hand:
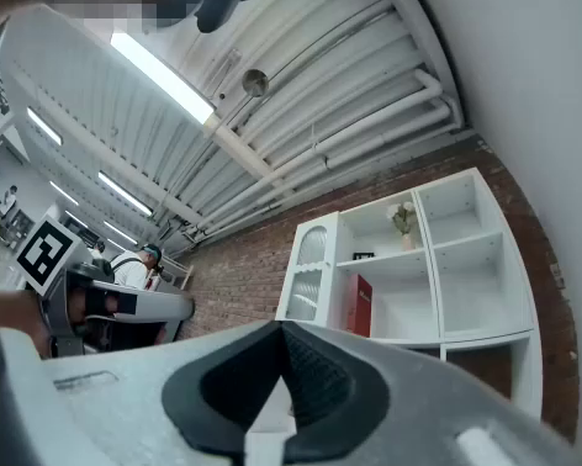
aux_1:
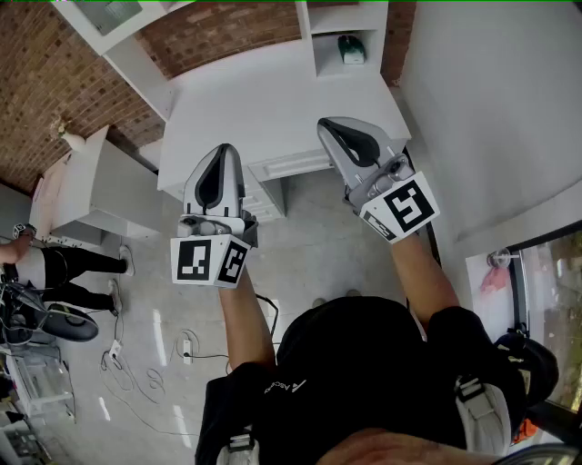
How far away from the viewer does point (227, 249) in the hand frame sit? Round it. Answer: 104 inches.
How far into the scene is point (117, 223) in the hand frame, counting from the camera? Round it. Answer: 171 inches.
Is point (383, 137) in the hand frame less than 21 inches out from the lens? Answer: No.
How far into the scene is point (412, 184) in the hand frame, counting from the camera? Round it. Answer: 45 inches.
